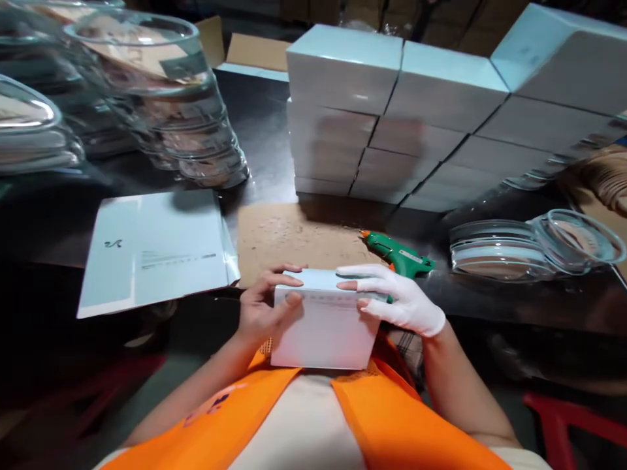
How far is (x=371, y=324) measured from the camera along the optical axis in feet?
0.849

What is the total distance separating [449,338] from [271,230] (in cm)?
39.7

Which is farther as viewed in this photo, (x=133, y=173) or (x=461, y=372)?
(x=133, y=173)

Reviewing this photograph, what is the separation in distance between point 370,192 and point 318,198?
12.9cm

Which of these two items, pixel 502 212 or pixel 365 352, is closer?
pixel 365 352

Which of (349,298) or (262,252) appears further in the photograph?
(262,252)

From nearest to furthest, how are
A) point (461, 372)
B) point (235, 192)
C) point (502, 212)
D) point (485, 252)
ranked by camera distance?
1. point (461, 372)
2. point (485, 252)
3. point (235, 192)
4. point (502, 212)

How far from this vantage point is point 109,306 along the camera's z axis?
0.351 meters

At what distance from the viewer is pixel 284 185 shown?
0.558 m

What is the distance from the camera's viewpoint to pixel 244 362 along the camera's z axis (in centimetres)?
27.2

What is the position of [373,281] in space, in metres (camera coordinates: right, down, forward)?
(0.073, 0.074, 0.244)

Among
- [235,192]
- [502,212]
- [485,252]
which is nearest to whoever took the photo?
[485,252]

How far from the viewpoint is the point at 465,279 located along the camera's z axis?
0.421 meters

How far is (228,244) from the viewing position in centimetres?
42.8

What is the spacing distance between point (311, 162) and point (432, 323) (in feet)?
1.334

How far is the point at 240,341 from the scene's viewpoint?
262mm

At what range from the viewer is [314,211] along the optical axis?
503mm

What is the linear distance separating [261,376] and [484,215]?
2.789 feet

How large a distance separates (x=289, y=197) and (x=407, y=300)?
0.408 m

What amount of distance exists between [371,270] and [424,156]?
0.906 ft

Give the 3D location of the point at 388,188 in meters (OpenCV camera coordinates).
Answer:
(0.171, -0.140, 0.458)

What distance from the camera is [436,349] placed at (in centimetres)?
25.3

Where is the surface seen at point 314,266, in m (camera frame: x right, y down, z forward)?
(0.004, 0.084, 0.422)
